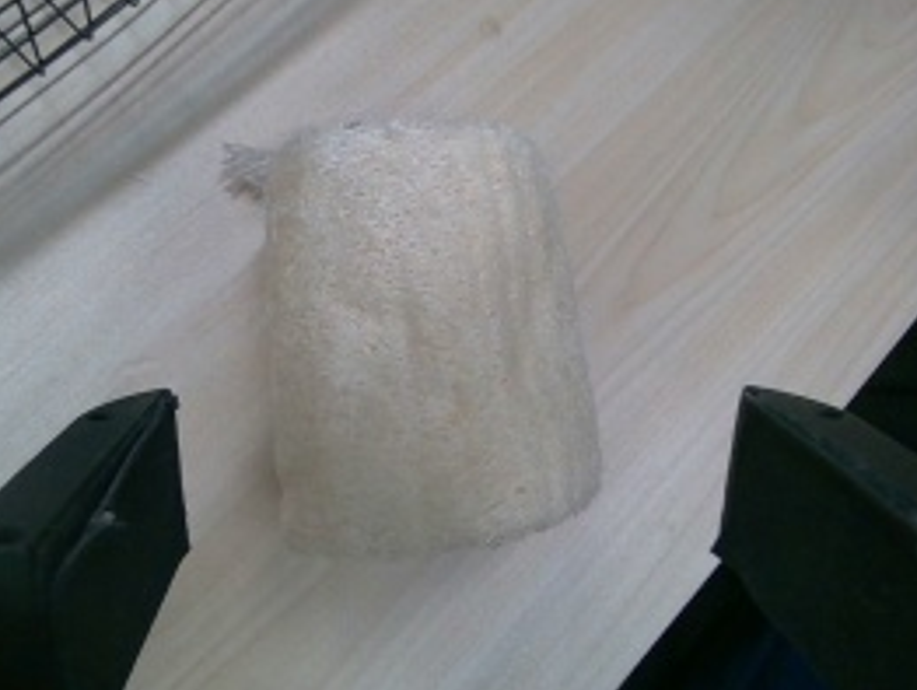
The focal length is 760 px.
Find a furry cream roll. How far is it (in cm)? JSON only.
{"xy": [435, 418], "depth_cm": 13.0}
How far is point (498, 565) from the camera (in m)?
0.197
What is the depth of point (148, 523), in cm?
8.8
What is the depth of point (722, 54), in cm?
22.0
